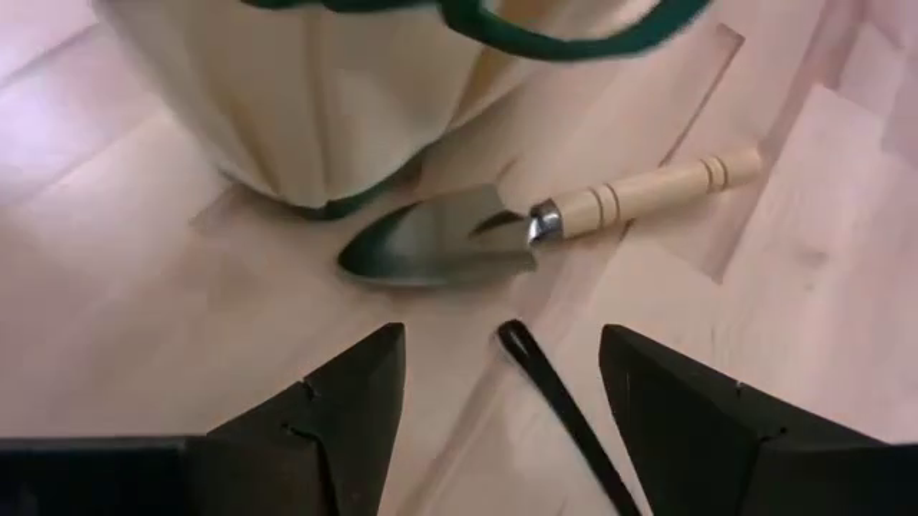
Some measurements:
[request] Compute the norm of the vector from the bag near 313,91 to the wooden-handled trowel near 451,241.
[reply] roughly 76 mm
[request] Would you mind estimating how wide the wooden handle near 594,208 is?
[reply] 15 mm wide.
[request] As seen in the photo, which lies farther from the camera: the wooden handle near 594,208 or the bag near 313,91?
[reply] The farther one is the wooden handle.
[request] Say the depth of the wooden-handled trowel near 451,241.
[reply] Approximately 171 mm.
